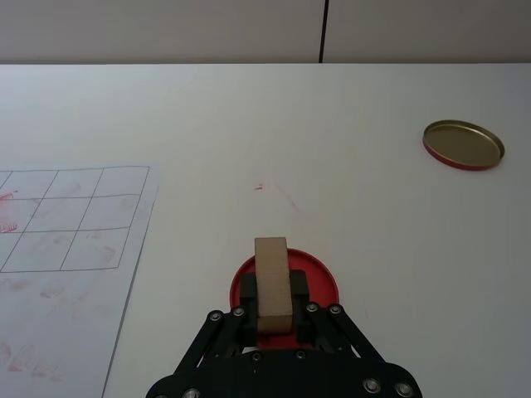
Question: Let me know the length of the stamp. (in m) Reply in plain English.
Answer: 0.049 metres end to end.

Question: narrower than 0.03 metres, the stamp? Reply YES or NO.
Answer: YES

